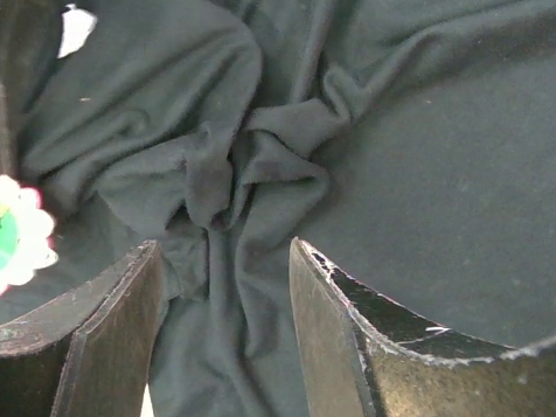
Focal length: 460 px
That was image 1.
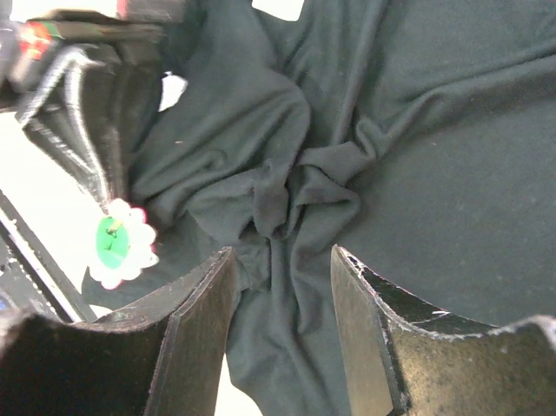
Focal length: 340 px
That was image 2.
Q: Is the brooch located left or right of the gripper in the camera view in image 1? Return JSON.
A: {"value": "left"}
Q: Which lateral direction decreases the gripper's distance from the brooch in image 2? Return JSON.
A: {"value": "left"}
